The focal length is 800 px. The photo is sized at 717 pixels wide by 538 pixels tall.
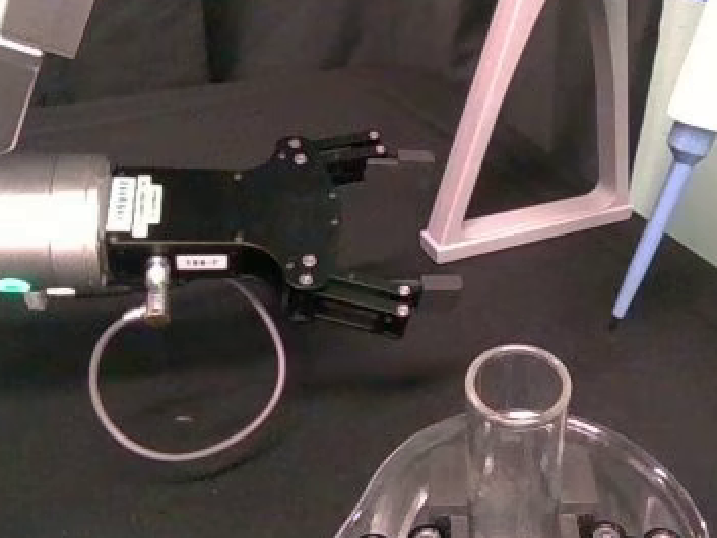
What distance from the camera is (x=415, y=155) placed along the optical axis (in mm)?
395

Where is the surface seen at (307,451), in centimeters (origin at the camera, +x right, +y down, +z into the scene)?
(-2.3, 8.7, 39.0)

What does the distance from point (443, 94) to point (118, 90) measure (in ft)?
0.981

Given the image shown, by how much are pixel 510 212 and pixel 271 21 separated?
13.57 inches

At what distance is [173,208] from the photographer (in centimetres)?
34.5

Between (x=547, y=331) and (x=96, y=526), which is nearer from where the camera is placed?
(x=96, y=526)

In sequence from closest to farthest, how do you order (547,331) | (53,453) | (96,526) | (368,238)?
(96,526)
(53,453)
(547,331)
(368,238)

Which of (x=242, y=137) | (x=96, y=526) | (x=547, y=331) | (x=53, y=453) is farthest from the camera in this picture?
(x=242, y=137)

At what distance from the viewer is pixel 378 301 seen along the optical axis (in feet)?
1.125

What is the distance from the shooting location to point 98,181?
33.4 centimetres

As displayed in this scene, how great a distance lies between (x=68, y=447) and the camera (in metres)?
0.394

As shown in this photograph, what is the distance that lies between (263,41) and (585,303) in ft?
1.443

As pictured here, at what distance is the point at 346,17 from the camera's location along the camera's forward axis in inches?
30.89

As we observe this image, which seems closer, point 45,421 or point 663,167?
point 45,421

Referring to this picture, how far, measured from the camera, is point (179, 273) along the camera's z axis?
34.7 cm

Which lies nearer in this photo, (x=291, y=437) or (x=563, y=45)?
(x=291, y=437)

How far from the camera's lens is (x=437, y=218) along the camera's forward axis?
1.709 feet

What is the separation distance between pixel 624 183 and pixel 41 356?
1.284 feet

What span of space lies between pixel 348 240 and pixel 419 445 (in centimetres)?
35.1

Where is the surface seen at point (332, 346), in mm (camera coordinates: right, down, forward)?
(-14, 43, 453)

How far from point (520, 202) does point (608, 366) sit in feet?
0.603

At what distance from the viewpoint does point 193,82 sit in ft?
2.490

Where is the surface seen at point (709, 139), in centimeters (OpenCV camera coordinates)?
(14.8, -5.5, 32.2)
